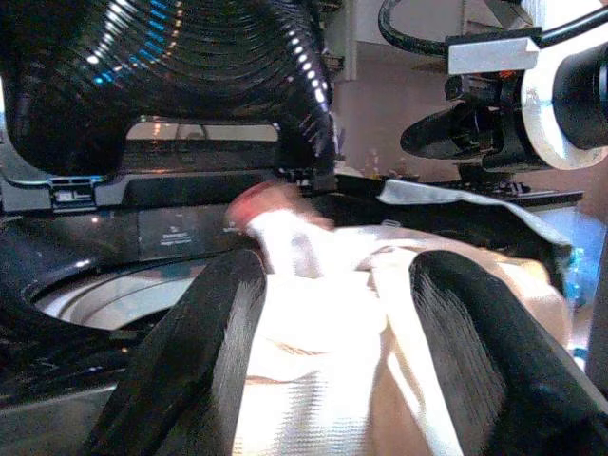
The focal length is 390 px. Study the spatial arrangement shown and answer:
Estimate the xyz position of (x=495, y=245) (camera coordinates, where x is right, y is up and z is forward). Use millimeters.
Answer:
(199, -18, 406)

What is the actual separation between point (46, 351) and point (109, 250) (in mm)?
330

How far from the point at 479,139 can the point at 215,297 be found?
0.706 ft

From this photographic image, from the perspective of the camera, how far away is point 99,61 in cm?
45.4

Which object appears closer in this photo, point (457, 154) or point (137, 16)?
point (457, 154)

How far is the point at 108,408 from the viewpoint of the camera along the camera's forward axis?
0.191 ft

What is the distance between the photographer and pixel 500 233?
1.339 ft

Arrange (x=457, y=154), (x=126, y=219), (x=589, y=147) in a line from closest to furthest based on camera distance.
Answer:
1. (x=589, y=147)
2. (x=457, y=154)
3. (x=126, y=219)

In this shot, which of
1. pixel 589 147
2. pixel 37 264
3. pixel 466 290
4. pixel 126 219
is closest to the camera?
pixel 466 290

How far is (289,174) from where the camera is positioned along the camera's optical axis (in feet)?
2.123

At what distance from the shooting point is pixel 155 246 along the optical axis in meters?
0.569

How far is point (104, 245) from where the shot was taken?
0.529 metres

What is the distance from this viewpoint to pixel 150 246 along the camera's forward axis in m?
0.566

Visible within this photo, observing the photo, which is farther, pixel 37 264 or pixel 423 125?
pixel 37 264

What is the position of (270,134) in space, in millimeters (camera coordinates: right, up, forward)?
(-56, 148, 612)

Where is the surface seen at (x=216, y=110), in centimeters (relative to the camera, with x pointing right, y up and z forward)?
(-12.7, 16.5, 54.5)

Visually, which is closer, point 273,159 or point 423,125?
point 423,125

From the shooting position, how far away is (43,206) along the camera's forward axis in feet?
1.580

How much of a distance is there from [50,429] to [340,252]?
0.701 ft

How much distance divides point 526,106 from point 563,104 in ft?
0.053

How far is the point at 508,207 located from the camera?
1.347 feet

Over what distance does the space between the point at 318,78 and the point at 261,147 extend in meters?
0.140

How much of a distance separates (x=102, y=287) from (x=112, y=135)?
0.682 ft
